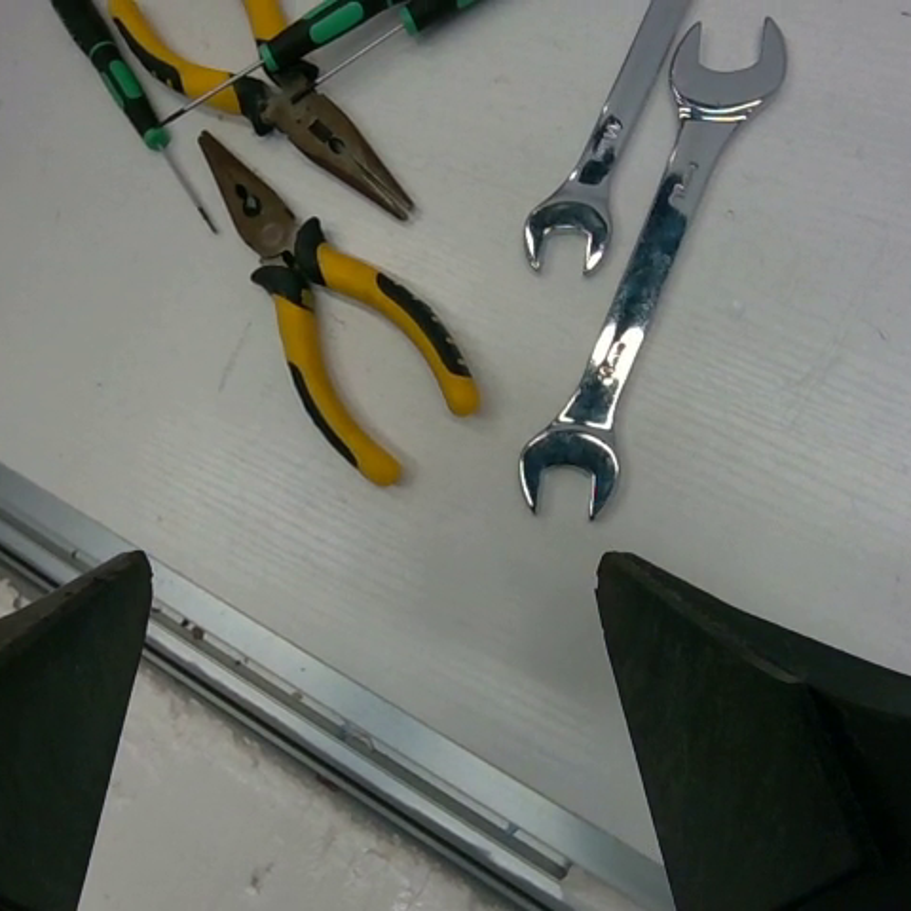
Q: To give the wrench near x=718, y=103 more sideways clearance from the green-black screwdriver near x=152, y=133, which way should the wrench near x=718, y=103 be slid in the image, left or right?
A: right
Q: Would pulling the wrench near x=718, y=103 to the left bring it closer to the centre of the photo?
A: yes
